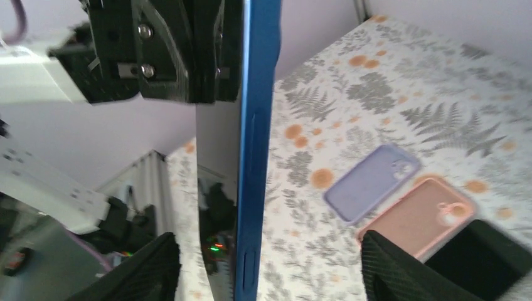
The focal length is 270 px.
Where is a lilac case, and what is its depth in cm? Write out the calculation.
Location: (388, 166)
Edge pixels: (335, 212), (406, 151)
Apparent size = √((406 - 335)² + (212 - 151)²) = 94 px
Actual size ≈ 15.7 cm
Depth = focal length × actual size / apparent size = 270 × 15.7 / 94 = 45.1 cm
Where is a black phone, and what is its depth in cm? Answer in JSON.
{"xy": [481, 260], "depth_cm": 31.8}
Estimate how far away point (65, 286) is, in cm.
63.3
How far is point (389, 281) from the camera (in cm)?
7.3
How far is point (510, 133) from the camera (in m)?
0.395
